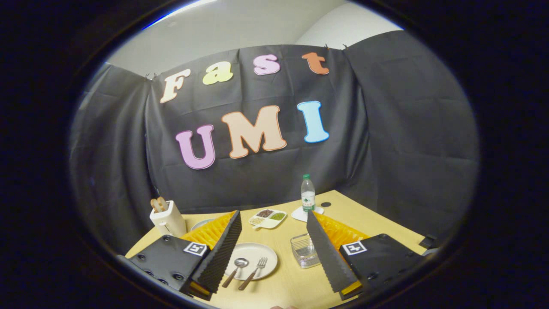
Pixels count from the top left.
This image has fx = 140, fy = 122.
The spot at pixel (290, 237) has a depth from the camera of 17.9 inches.
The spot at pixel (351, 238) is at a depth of 3.1 inches.
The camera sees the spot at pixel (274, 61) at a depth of 27.7 inches.
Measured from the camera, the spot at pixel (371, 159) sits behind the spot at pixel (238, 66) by 5.9 inches.
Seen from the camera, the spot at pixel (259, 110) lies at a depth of 29.3 inches.
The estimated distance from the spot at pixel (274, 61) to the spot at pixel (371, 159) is 39.9 inches.
